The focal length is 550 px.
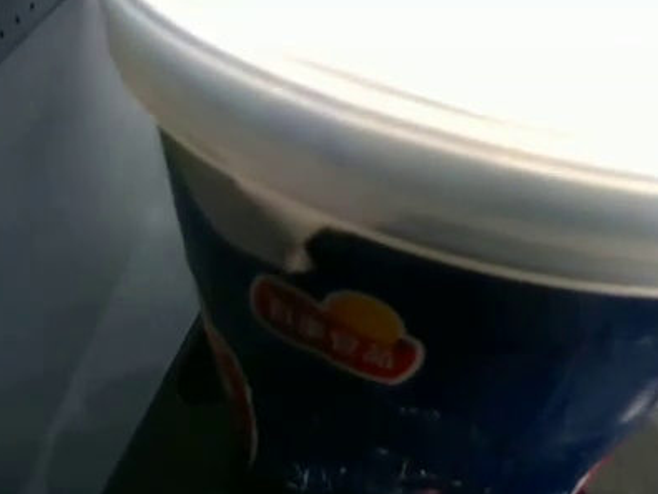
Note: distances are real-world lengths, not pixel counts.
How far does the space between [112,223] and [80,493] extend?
0.135 meters

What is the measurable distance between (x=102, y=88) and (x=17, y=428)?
23.8 centimetres

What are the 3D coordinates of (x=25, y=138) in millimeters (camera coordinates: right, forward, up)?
(-179, 324, 63)

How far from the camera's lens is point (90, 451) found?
0.657 ft

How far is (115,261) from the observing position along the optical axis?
26.1 cm

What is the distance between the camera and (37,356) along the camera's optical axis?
224 mm

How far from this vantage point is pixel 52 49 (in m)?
0.400

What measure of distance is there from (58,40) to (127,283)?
0.254 metres

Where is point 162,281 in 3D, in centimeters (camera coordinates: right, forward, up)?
(-7.8, 25.5, -1.7)

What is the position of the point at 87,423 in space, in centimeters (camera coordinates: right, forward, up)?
(-9.3, 20.7, -6.8)

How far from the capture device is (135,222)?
28.1 centimetres

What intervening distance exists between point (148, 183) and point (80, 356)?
0.363 feet

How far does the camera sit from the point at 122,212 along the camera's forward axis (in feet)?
0.935

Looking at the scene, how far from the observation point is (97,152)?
0.318 metres

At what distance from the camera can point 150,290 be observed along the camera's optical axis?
25.1 centimetres

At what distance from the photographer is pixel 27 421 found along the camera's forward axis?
206 mm

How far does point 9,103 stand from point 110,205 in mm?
125
